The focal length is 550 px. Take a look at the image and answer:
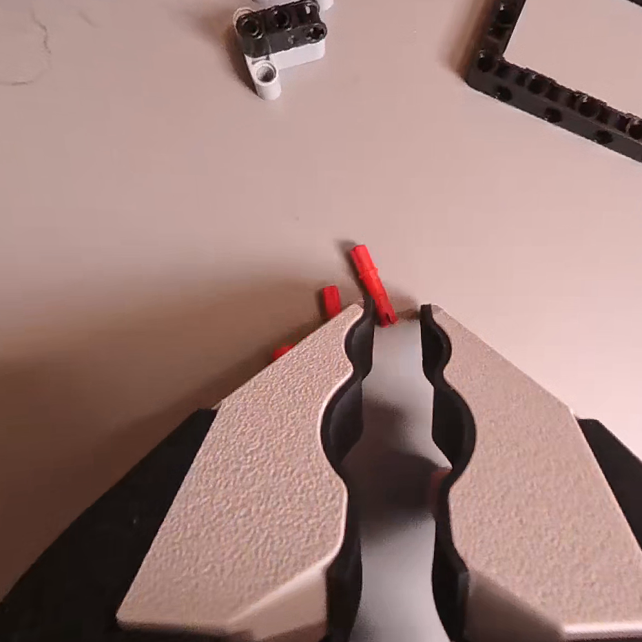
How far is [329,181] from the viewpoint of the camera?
16.4 cm

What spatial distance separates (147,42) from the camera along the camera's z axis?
0.572ft

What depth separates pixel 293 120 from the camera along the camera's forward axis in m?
0.168

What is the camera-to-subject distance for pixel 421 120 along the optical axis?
6.51 inches

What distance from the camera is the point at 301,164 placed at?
16.5cm
